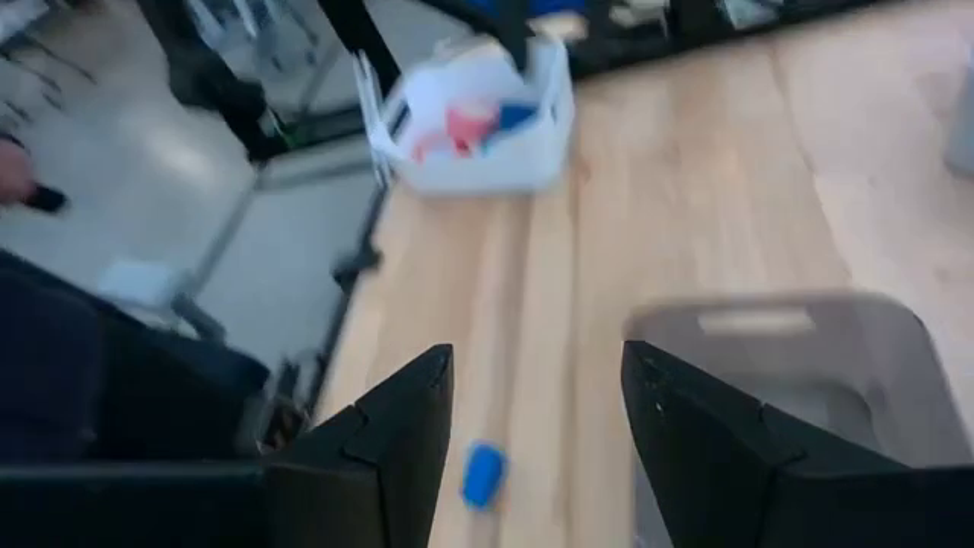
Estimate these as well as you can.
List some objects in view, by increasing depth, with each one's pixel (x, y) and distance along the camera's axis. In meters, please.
1. gray plastic tray: [863, 369]; 0.278 m
2. blue block: [484, 474]; 0.327 m
3. white plastic basket: [533, 157]; 0.467 m
4. blue block: [510, 116]; 0.505 m

